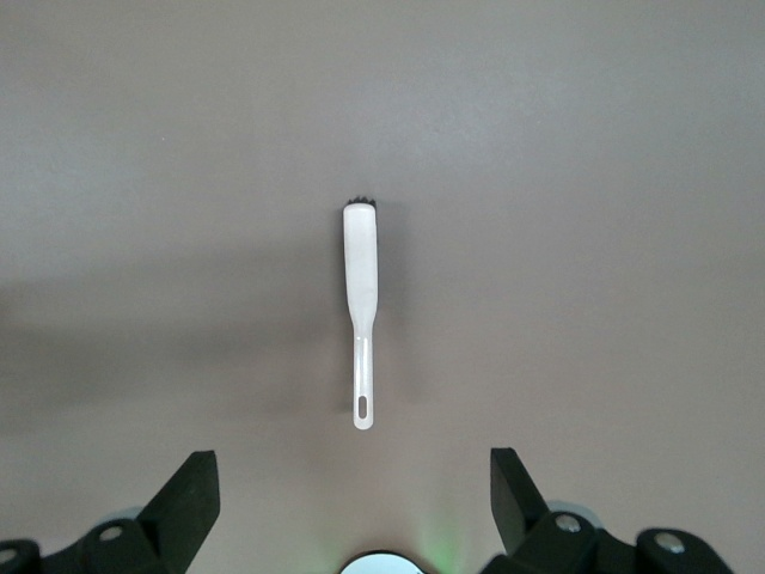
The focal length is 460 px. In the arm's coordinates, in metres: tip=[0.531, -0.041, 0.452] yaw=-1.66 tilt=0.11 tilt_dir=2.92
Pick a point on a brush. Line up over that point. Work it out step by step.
Brush: at (360, 276)
Going straight down, the gripper lands at: (378, 256)
Offset right in the picture: about -0.022 m
Offset up in the picture: about -0.019 m
Picture right, in the arm's axes = (cos(yaw), sin(yaw)) = (cos(-1.66), sin(-1.66)) = (-0.089, -0.996)
Picture up, in the arm's axes = (-sin(yaw), cos(yaw)) = (0.996, -0.089)
Move = offset right * picture right + offset up * picture up = -0.022 * (-0.089, -0.996) + (-0.019) * (0.996, -0.089) = (-0.017, 0.024) m
Target = tip + move = (0.531, -0.041) + (-0.017, 0.024) = (0.514, -0.017) m
Distance to move = sqrt((-0.017)^2 + 0.024^2) = 0.029 m
Lined up already (within 0.02 m)? 0.029 >= 0.02, so no
